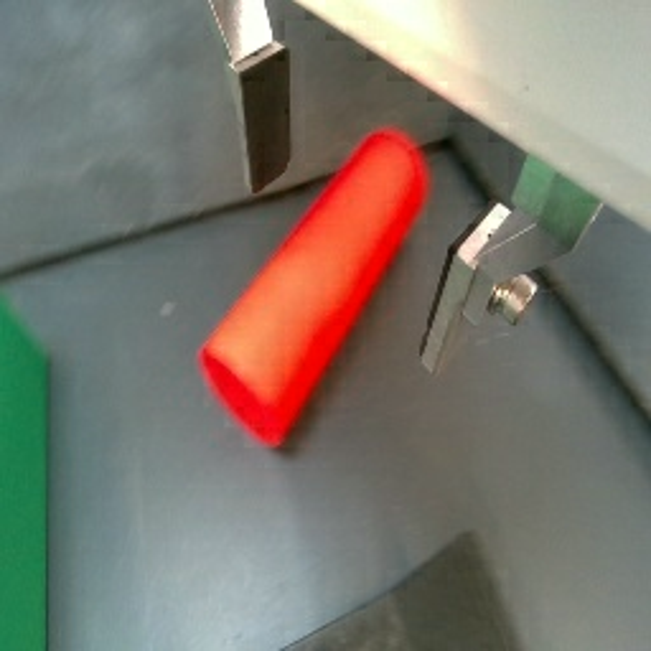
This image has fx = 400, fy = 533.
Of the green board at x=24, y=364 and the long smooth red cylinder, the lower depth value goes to the long smooth red cylinder.
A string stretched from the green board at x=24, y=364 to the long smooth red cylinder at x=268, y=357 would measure 133 mm.
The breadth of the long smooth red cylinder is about 49 mm.
